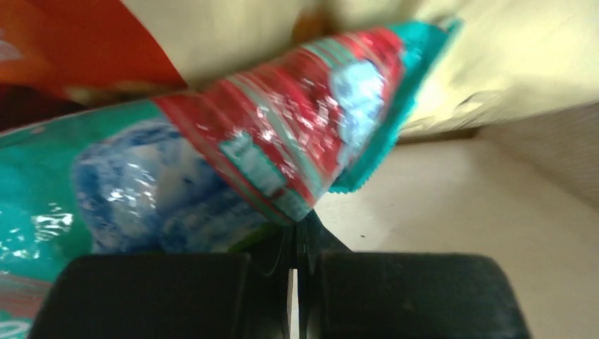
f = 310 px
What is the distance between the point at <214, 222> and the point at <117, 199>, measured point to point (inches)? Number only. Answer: 1.1
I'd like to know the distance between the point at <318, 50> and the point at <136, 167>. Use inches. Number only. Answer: 2.9
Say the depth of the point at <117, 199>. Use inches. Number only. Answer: 3.6
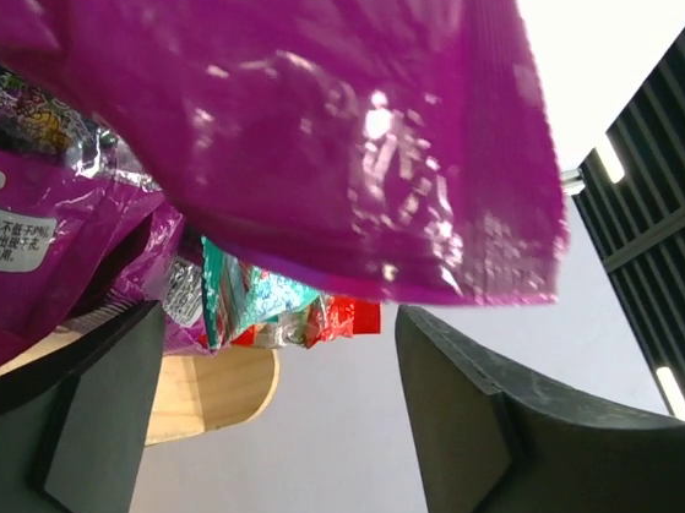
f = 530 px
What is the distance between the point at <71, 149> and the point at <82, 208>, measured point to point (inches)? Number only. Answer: 0.5
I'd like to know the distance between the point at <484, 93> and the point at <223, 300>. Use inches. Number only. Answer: 4.2
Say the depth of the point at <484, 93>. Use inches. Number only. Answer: 2.5
